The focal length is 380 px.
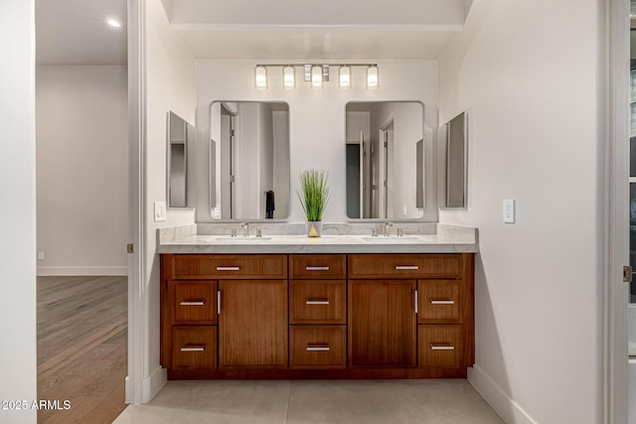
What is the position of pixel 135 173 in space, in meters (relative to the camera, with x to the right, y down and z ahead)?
(-0.99, -0.21, 2.04)

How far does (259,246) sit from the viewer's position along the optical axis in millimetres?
2229

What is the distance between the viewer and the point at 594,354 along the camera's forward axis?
1.29 meters

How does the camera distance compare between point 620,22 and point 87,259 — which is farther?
point 87,259

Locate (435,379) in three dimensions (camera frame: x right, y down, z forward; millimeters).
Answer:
(729, 1039, 2332)

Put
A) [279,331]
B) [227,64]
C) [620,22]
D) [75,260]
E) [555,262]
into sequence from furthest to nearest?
[75,260] → [227,64] → [279,331] → [555,262] → [620,22]

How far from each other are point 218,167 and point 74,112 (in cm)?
326

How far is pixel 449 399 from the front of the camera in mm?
2096

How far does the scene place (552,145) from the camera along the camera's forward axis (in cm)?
150

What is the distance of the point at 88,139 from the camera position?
4891 millimetres

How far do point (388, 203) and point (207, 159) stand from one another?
4.72ft

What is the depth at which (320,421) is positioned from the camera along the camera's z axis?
1.88m

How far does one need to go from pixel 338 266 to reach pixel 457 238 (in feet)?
2.67

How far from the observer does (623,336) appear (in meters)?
1.26

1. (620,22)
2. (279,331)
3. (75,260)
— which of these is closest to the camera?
(620,22)

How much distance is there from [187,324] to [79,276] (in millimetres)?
3530

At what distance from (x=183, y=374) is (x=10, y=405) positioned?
4.33 ft

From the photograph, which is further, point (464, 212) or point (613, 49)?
point (464, 212)

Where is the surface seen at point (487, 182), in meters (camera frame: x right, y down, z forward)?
(0.93, -0.16, 2.07)

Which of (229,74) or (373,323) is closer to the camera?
(373,323)

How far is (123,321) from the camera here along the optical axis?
3305mm

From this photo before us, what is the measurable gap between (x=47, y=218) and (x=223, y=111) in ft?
11.5

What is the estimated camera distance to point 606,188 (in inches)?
50.1
